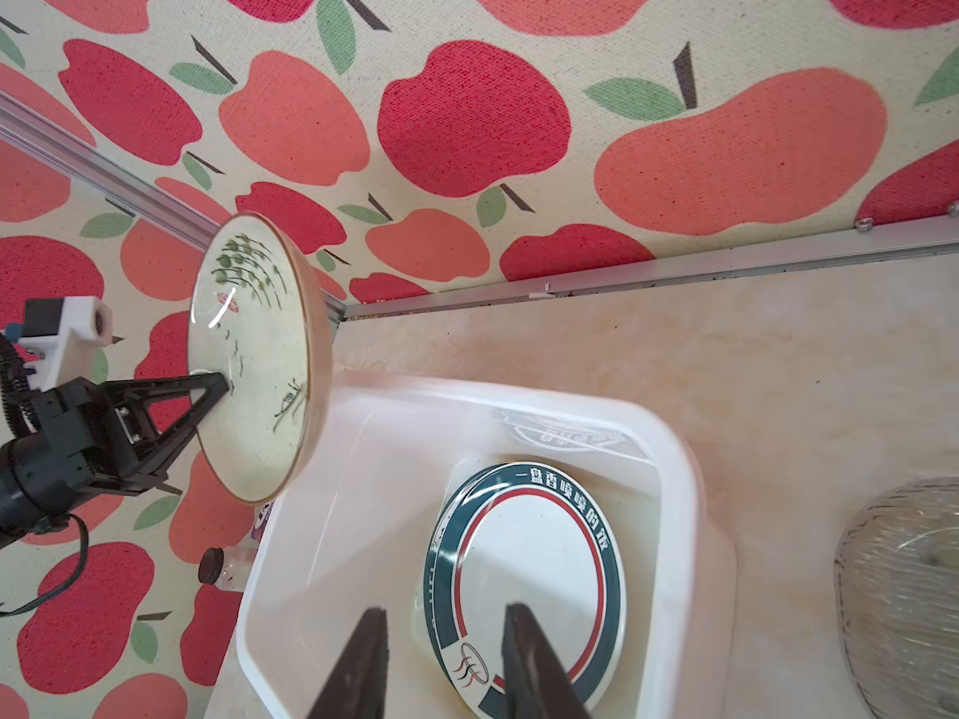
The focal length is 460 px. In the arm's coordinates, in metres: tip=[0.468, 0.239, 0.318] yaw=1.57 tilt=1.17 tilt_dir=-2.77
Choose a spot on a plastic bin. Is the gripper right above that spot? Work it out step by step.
Plastic bin: at (410, 433)
Going straight down, the gripper lands at: (655, 665)
Gap right in the picture ≈ -0.219 m
Gap up in the picture ≈ 0.191 m
Picture right, in the arm's axes = (cos(yaw), sin(yaw)) = (cos(1.57), sin(1.57)) = (0.001, 1.000)
Picture up, in the arm's axes = (-sin(yaw), cos(yaw)) = (-1.000, 0.001)
Move = gap right · picture right + gap up · picture up = -0.219 · (0.001, 1.000) + 0.191 · (-1.000, 0.001) = (-0.191, -0.219) m
Target = tip + move = (0.468, 0.239) + (-0.191, -0.219) = (0.277, 0.020) m
Length of the move = √((-0.191)² + (-0.219)²) = 0.291 m
Lined up (within 0.02 m)? 0.291 ≥ 0.02, so no
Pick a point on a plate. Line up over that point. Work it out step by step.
Plate: at (525, 545)
Going straight down, the gripper lands at: (655, 665)
Gap right in the picture ≈ -0.132 m
Gap up in the picture ≈ 0.088 m
Picture right, in the arm's axes = (cos(yaw), sin(yaw)) = (cos(1.57), sin(1.57)) = (0.001, 1.000)
Picture up, in the arm's axes = (-sin(yaw), cos(yaw)) = (-1.000, 0.001)
Move = gap right · picture right + gap up · picture up = -0.132 · (0.001, 1.000) + 0.088 · (-1.000, 0.001) = (-0.088, -0.132) m
Target = tip + move = (0.468, 0.239) + (-0.088, -0.132) = (0.380, 0.107) m
Length of the move = √((-0.088)² + (-0.132)²) = 0.159 m
Lined up to begin with (within 0.02 m)? 0.159 ≥ 0.02, so no
